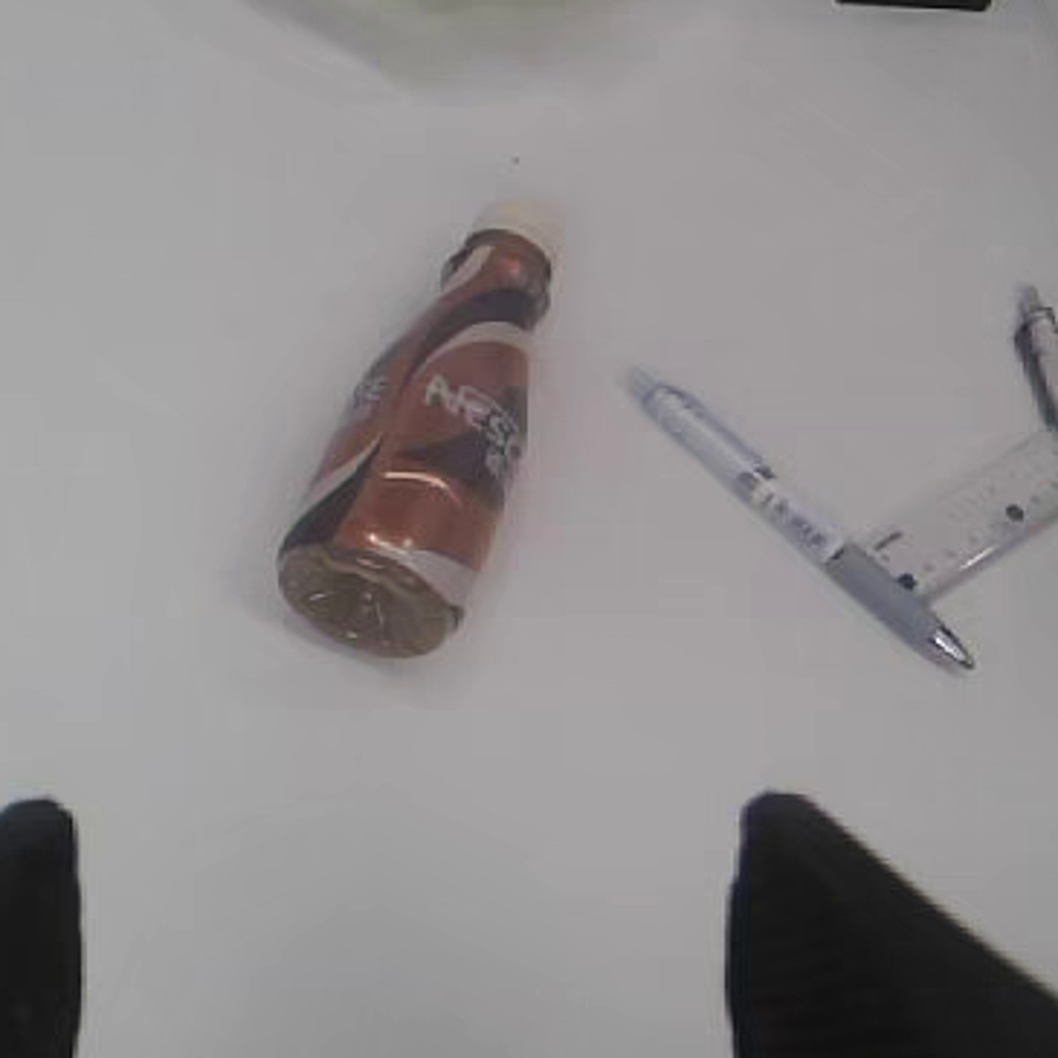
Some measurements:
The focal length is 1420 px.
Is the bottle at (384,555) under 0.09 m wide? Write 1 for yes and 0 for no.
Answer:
1
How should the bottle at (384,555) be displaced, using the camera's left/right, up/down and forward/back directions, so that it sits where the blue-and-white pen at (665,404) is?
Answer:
Right: 0.099 m, then up: 0.051 m, then forward: 0.102 m
